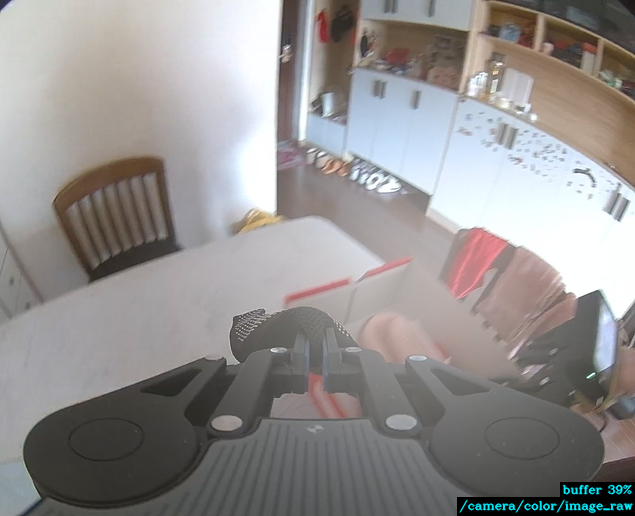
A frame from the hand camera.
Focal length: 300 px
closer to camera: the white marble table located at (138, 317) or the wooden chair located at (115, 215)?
The white marble table
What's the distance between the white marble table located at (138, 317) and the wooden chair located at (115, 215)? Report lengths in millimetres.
740 millimetres
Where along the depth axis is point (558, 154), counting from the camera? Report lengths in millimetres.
1153 millimetres
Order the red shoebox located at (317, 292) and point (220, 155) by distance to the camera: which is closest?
The red shoebox located at (317, 292)
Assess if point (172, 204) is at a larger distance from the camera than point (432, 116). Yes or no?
No
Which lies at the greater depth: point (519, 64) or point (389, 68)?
Point (389, 68)
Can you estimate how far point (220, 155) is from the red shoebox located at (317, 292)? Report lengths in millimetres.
1017 millimetres
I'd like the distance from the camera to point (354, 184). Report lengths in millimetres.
2472 millimetres
